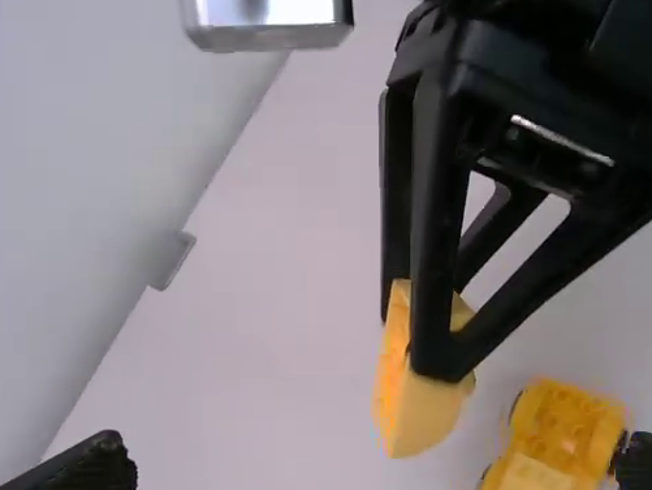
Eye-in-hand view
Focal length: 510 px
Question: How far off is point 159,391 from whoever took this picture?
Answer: 462 mm

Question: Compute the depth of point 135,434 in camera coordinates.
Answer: 451 mm

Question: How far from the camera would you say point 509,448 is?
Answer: 280 mm

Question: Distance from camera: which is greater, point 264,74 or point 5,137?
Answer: point 264,74

